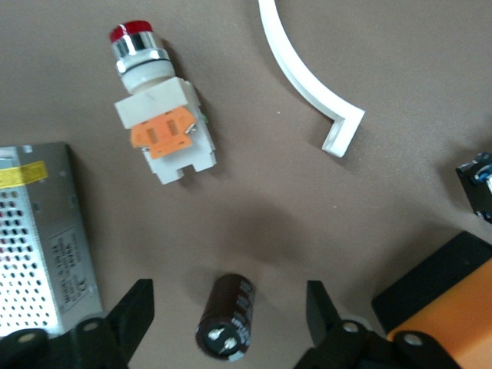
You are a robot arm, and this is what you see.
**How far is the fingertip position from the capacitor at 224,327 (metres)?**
0.018 m

